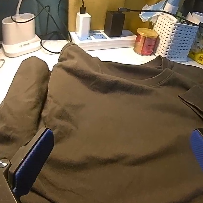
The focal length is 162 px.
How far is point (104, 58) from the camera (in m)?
0.381
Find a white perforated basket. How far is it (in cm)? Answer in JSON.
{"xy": [177, 38], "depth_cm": 38.6}
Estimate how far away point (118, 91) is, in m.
0.286
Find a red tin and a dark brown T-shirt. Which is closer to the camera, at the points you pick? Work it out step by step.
Red tin: pixel (146, 40), depth: about 40.4 cm
Dark brown T-shirt: pixel (124, 119), depth: about 24.6 cm
Depths: 24.6 < 40.4
Closer: dark brown T-shirt
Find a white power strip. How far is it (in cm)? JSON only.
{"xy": [103, 39], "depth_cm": 40.1}
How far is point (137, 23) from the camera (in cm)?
46.5
